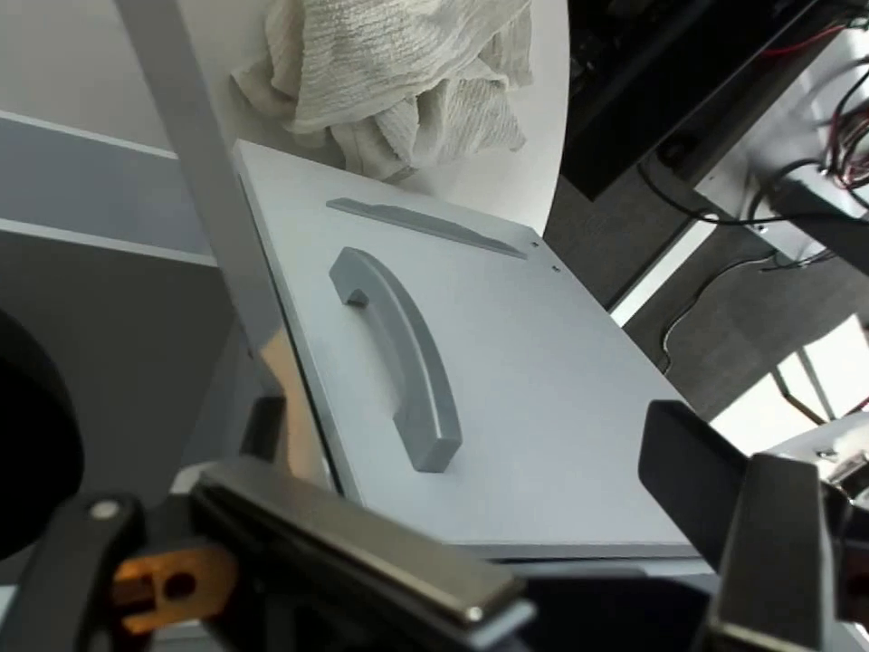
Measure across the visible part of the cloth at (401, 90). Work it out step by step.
Physical span ≈ 19.6 cm
Edges: (242, 90), (507, 90)
Span in the image = 507 - 242 = 265 px
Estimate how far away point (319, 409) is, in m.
0.266
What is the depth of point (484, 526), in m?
0.248
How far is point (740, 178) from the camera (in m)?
1.453
